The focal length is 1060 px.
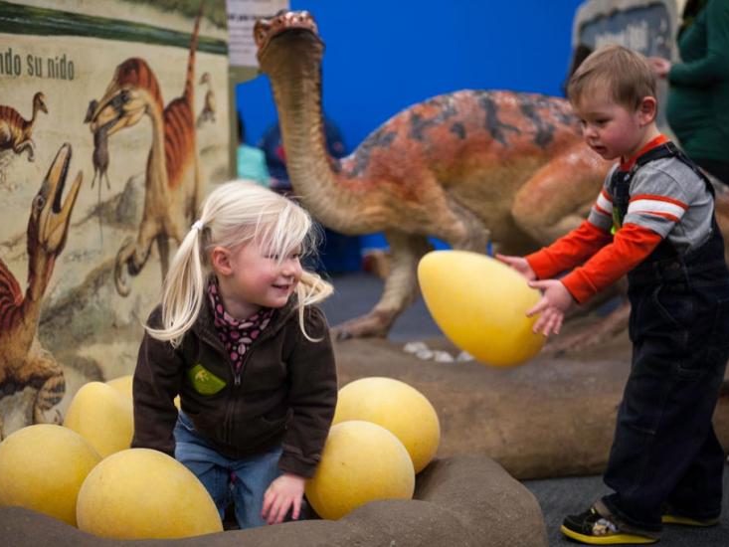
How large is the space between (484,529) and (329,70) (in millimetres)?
6765

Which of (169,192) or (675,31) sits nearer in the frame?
(169,192)

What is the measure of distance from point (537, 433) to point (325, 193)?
41.4 inches

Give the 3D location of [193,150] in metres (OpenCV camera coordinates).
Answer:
(-0.49, -0.35, 3.02)

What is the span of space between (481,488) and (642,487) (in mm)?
708

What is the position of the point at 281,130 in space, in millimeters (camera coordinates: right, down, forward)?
(-262, -453, 3367)

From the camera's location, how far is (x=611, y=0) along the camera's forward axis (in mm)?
5288

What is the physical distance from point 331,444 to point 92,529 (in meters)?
0.44

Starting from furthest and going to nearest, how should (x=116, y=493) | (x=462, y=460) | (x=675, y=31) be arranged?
(x=675, y=31), (x=462, y=460), (x=116, y=493)

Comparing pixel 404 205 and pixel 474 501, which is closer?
pixel 474 501

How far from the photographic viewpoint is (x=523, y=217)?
11.3 ft

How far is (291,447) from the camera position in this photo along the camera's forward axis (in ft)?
6.13

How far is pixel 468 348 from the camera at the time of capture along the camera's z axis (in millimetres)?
2338

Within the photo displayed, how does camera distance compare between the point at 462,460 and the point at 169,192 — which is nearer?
the point at 462,460

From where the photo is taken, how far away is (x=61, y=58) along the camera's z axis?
2.42 meters

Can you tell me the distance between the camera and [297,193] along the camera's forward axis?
3.45m

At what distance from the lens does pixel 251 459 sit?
199 centimetres

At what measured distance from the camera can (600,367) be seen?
3.21 metres

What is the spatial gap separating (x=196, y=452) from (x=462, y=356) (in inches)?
62.7

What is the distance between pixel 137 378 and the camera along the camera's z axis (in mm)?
1879

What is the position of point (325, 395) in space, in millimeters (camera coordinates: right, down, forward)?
(-69, 218, 1894)

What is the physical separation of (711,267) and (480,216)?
1.33 meters

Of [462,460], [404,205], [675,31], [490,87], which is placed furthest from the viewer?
[490,87]
